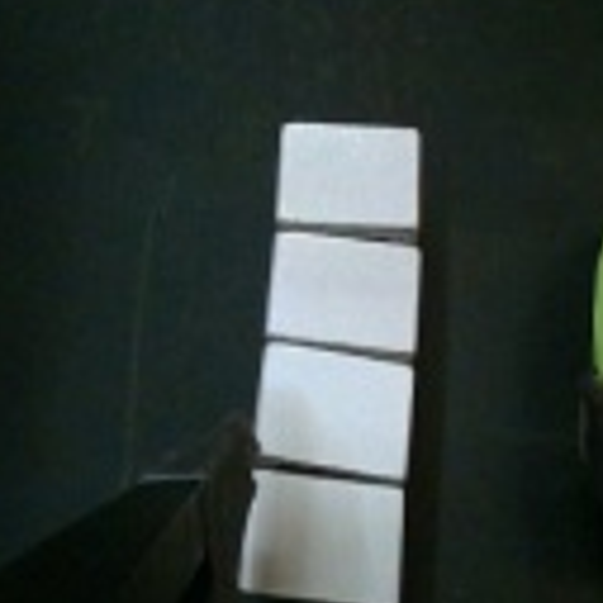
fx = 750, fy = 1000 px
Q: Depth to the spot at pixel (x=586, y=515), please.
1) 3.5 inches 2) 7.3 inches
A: 2)
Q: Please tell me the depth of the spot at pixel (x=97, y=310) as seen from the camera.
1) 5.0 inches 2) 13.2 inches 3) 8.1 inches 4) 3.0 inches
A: 3)
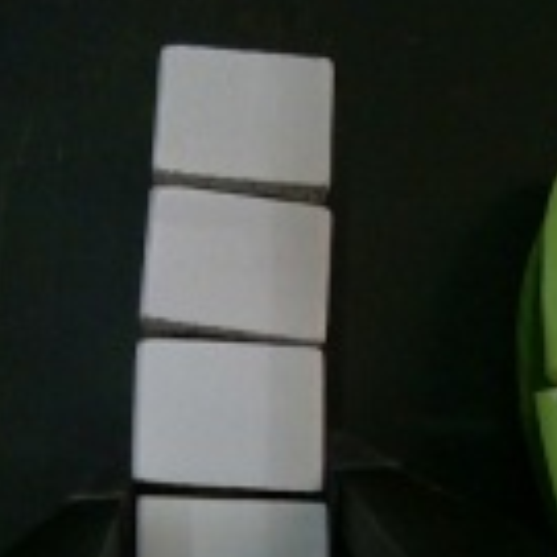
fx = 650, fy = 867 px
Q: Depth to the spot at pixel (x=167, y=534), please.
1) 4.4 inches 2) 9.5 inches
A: 1)
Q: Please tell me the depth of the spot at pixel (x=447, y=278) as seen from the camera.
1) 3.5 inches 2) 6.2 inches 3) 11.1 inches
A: 2)
